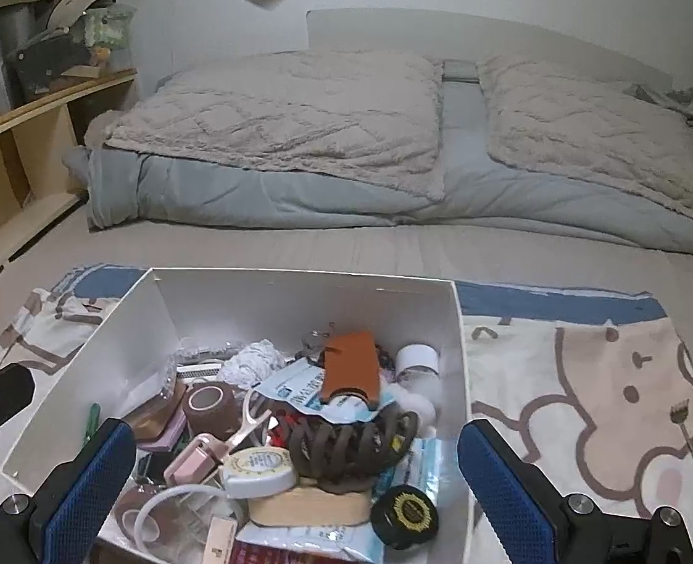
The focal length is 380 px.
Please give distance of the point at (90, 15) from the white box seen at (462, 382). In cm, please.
About 118 cm, straight-line.
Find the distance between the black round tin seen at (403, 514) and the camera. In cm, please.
The depth is 22 cm.
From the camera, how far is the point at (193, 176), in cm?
67 cm, roughly.
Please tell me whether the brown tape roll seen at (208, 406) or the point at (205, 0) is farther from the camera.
The point at (205, 0) lies farther out.
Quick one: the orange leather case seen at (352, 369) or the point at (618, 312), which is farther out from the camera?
The farther one is the point at (618, 312).
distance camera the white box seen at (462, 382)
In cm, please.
It's about 24 cm away.
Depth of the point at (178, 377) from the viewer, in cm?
I'd estimate 32 cm.
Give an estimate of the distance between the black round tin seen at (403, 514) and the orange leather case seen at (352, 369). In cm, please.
About 12 cm.
